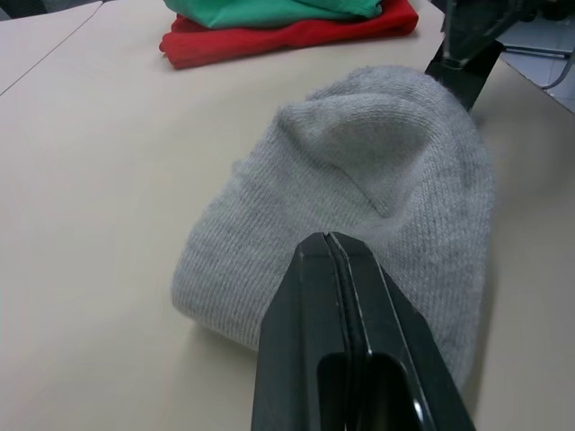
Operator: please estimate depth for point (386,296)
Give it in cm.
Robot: I'd say 6.7 centimeters.
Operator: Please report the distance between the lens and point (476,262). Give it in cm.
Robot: 8.8 centimeters or so.
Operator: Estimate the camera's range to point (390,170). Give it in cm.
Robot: About 11.8 centimeters from the camera.
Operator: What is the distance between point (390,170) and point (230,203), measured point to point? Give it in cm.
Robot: That's roughly 5.4 centimeters.
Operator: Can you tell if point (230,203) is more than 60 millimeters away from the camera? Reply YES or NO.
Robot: YES
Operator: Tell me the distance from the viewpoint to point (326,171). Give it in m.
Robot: Roughly 0.126 meters.
